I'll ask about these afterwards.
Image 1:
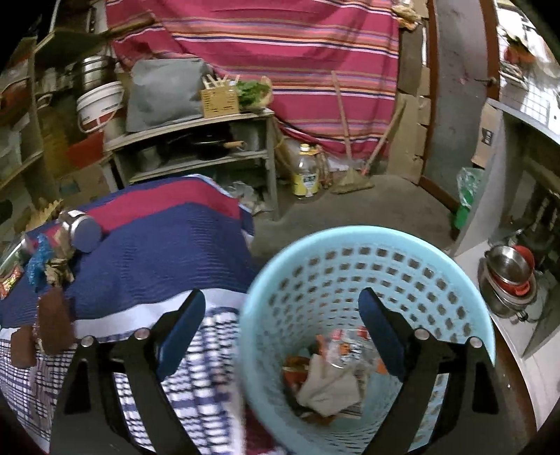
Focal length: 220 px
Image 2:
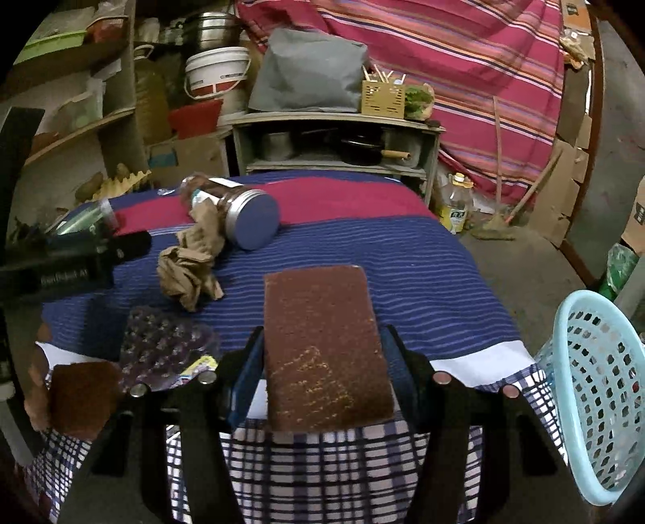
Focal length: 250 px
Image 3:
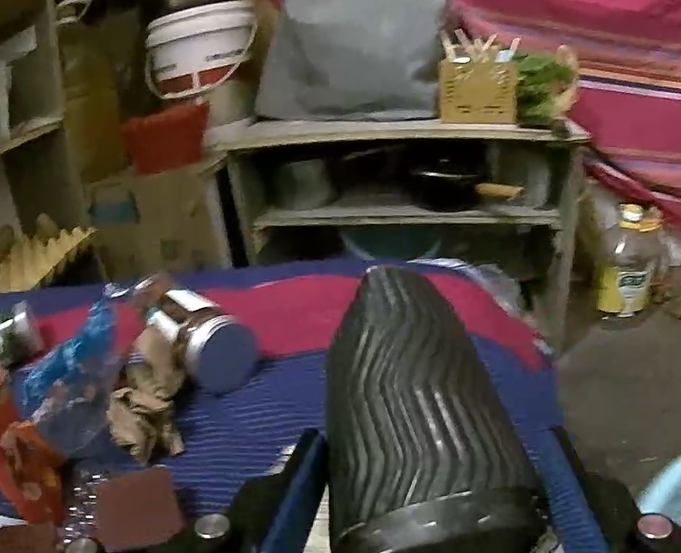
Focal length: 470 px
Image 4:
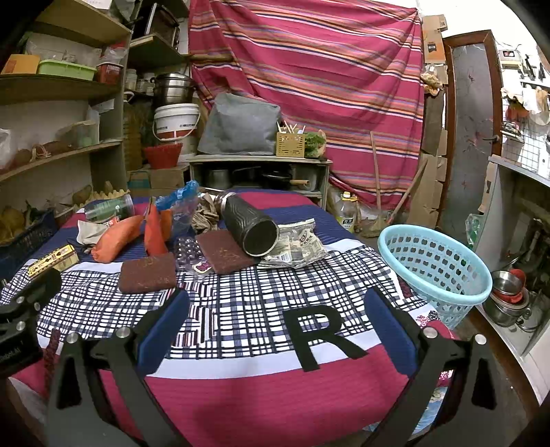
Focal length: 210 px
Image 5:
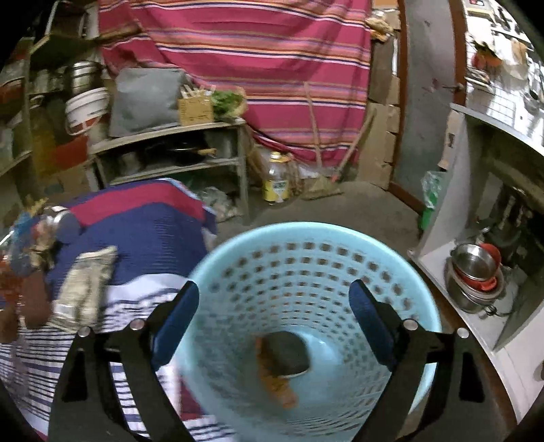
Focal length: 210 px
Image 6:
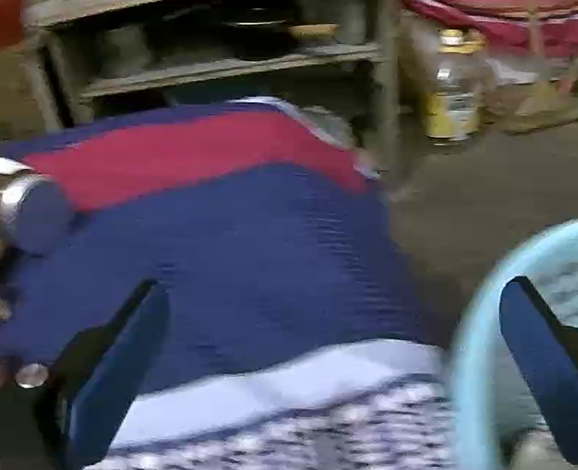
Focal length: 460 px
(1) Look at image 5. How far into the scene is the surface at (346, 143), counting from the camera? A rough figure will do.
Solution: about 1469 mm
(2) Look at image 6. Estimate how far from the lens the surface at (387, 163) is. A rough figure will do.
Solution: about 1097 mm
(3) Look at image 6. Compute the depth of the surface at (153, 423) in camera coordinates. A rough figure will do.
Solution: about 207 mm
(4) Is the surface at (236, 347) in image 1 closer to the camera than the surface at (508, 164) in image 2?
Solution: yes
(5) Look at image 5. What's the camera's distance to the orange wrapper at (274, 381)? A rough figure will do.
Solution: about 238 mm
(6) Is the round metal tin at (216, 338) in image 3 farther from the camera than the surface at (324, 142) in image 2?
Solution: no
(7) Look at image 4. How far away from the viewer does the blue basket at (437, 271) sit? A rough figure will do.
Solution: about 379 mm
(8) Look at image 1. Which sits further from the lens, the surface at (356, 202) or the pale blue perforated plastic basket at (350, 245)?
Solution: the surface at (356, 202)
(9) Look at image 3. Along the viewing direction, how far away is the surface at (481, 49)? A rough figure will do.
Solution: about 857 mm
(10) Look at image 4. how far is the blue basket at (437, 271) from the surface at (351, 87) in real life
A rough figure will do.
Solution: about 1420 mm
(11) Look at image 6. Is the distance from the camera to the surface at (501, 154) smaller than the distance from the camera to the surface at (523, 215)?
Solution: no
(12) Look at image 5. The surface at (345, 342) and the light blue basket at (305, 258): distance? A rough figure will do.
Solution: about 161 mm
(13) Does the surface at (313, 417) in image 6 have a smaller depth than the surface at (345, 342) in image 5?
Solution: yes
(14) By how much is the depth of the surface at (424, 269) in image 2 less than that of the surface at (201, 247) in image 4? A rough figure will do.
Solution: 87 mm
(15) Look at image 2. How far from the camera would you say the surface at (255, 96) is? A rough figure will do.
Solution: about 855 mm
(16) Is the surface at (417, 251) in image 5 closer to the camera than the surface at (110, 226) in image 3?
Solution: yes
